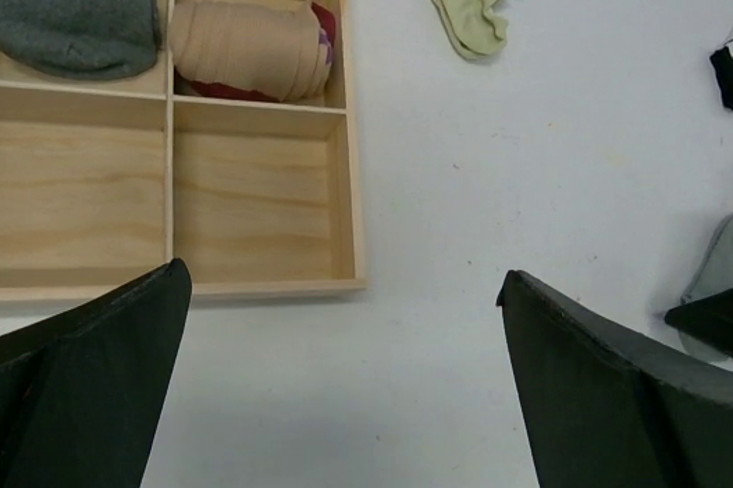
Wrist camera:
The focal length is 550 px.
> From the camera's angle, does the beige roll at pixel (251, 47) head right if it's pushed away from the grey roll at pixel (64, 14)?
Yes
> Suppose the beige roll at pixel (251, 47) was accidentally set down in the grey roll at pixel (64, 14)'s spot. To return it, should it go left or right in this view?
Right
